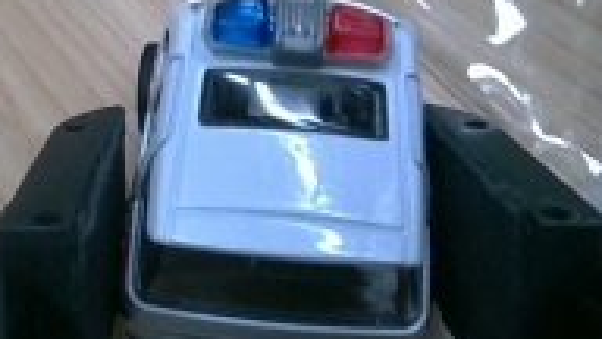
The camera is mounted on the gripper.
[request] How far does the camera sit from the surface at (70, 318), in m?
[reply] about 0.066 meters
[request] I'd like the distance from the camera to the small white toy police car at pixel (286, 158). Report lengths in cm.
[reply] about 7.6 centimeters
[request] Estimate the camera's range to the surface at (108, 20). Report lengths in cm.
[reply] about 12.8 centimeters
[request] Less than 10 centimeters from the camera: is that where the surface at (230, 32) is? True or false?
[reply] true
